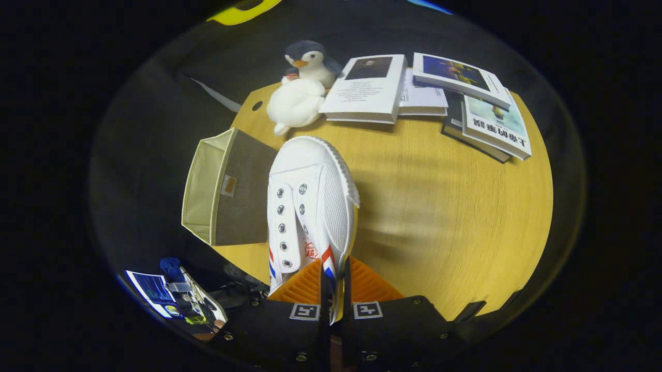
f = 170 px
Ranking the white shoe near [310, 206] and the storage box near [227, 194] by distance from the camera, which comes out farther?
storage box

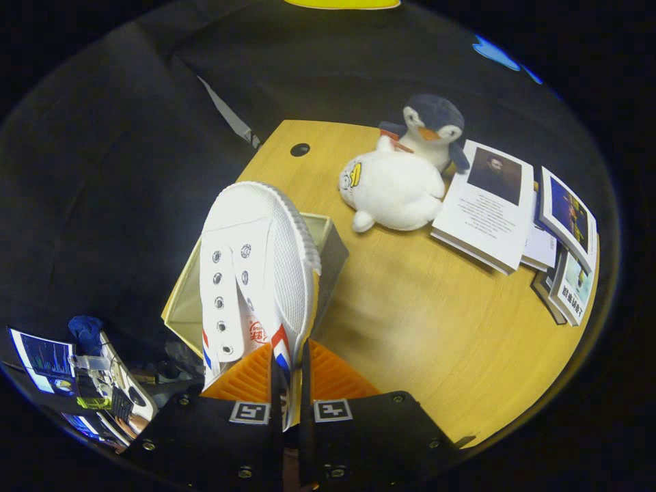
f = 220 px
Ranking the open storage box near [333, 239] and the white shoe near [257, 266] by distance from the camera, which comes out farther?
open storage box

